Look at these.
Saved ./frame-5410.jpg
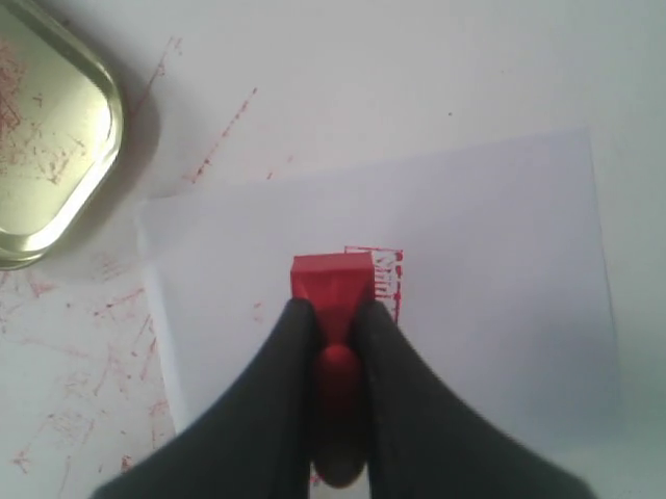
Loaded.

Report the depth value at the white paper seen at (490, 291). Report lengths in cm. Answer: The camera is 17.9 cm from the white paper seen at (490, 291).
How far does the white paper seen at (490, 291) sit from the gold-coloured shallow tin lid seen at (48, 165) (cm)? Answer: 16.1 cm
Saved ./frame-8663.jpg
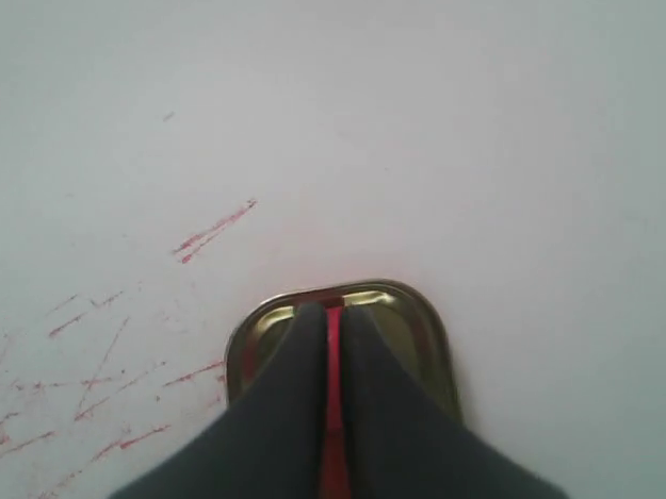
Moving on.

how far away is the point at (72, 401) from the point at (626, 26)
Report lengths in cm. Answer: ~28.9 cm
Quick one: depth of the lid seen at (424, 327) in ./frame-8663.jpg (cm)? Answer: It's about 21.1 cm away.
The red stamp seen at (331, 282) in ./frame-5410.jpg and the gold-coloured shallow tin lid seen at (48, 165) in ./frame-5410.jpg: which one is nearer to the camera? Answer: Pretty sure it's the red stamp.
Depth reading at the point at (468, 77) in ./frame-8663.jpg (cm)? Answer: That's 23.4 cm.
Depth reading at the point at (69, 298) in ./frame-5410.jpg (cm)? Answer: About 18.8 cm.
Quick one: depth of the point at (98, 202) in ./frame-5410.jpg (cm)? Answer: Maybe 18.5 cm.
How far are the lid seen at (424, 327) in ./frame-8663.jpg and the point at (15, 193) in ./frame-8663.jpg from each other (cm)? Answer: Somewhere around 17.3 cm.
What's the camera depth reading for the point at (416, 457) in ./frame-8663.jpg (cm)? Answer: It's roughly 6.9 cm from the lens.
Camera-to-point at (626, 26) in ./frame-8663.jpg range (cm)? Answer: 24.4 cm from the camera.
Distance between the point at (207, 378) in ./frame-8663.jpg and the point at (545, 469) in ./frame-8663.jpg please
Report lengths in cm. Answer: Around 13.8 cm.
